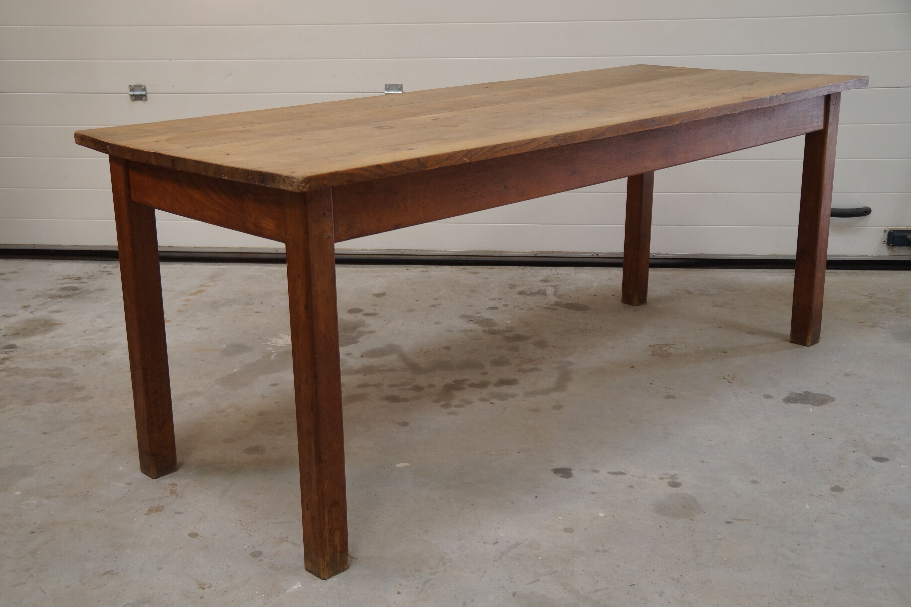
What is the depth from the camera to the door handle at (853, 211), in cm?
391.3
